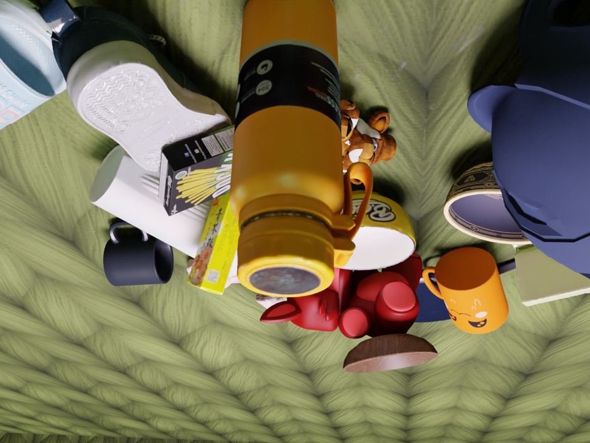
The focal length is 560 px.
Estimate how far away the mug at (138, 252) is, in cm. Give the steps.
Edge pixels: (103, 253), (173, 253)
Real size parallel to the image plane ≈ 9.8 cm
Size in the image = 173 - 103 = 70 px
Distance from the camera = focal length × real size / size in the image = 560 × 9.8 / 70 = 78.4 cm
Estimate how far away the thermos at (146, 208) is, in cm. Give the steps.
Edge pixels: (98, 170), (203, 229)
Real size parallel to the image plane ≈ 14.2 cm
Size in the image = √((203 - 98)² + (229 - 170)²) = 120 px
Distance from the camera = focal length × real size / size in the image = 560 × 14.2 / 120 = 66.3 cm
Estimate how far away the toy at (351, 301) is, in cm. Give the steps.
Edge pixels: (260, 320), (416, 289)
Real size parallel to the image plane ≈ 21.8 cm
Size in the image = √((416 - 260)² + (320 - 289)²) = 159 px
Distance from the camera = focal length × real size / size in the image = 560 × 21.8 / 159 = 76.8 cm
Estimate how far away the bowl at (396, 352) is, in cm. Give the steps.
Edge pixels: (343, 364), (436, 350)
Real size parallel to the image plane ≈ 11.8 cm
Size in the image = √((436 - 343)² + (364 - 350)²) = 94 px
Distance from the camera = focal length × real size / size in the image = 560 × 11.8 / 94 = 70.3 cm
